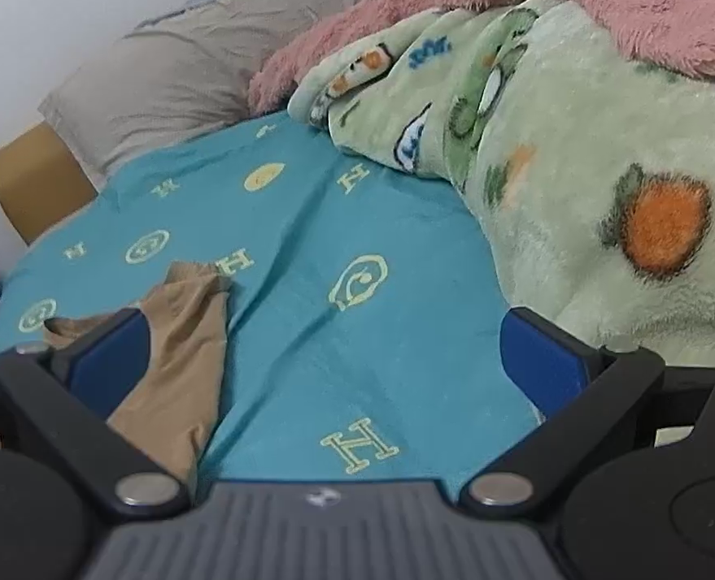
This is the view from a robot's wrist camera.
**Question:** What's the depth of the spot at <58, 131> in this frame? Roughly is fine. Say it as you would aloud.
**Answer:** Forty-five inches

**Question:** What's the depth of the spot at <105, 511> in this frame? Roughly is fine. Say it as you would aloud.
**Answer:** Two inches

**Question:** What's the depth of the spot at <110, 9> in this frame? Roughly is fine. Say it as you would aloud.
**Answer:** Forty-six inches

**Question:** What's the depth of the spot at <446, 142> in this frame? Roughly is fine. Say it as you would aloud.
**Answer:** Twenty-two inches

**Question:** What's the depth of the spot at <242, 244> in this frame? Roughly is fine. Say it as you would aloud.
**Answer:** Twenty-nine inches

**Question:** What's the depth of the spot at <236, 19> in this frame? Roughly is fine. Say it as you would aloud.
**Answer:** Forty-three inches

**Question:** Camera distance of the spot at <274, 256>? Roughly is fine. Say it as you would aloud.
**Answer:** Twenty-seven inches

